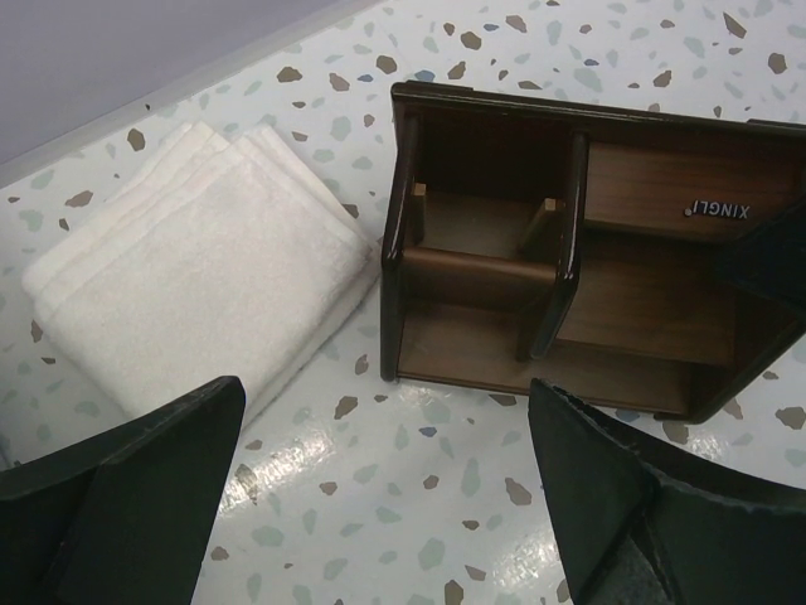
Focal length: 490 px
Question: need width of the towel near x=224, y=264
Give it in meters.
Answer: Around 0.192 metres.

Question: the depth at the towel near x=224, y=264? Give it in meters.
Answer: Around 0.317 metres.

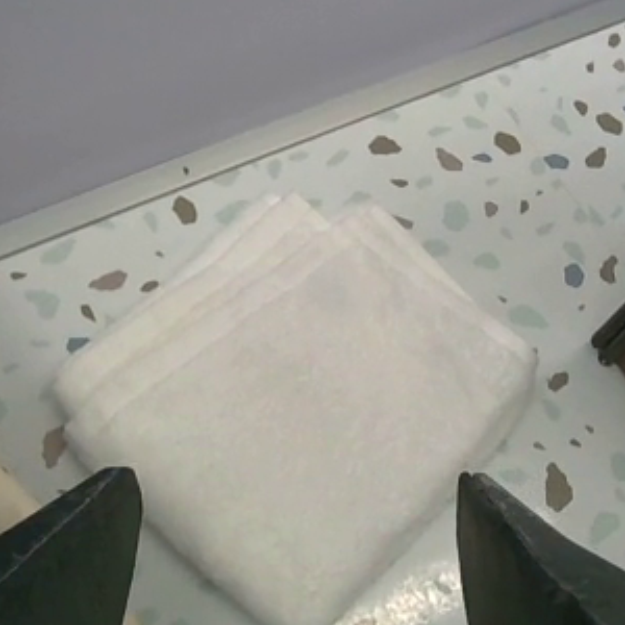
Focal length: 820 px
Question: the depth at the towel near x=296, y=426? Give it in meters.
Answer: Around 0.388 metres.

